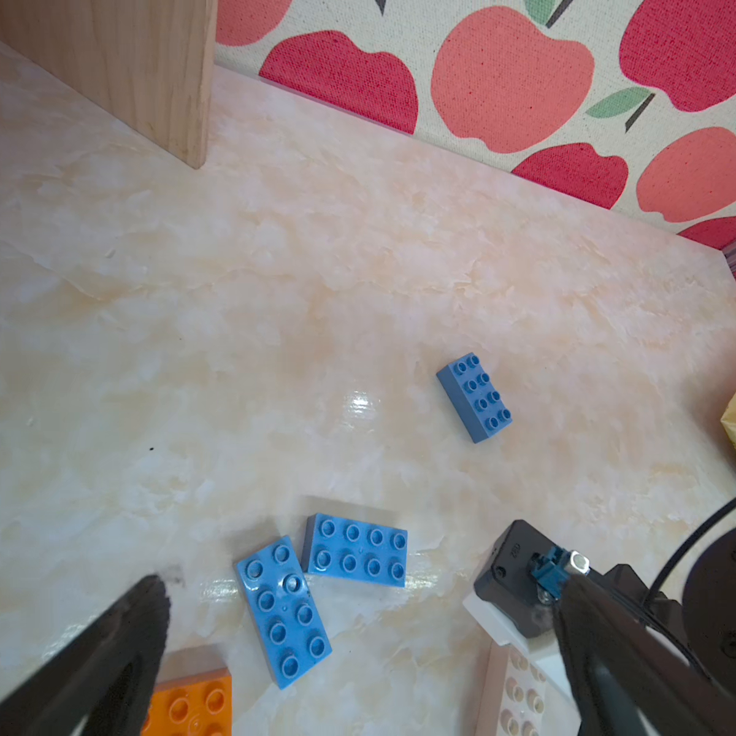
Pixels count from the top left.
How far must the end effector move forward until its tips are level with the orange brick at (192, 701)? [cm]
4.5cm

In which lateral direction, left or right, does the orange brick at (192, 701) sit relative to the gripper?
left

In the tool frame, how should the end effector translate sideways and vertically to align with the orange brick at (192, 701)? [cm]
left by 8.4cm and down by 13.8cm

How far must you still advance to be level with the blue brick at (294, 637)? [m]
0.074m

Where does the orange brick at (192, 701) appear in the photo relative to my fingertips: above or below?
below

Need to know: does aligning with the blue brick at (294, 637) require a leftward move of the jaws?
yes

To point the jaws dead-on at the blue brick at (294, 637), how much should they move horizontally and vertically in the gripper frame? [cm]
left by 4.0cm and down by 13.9cm

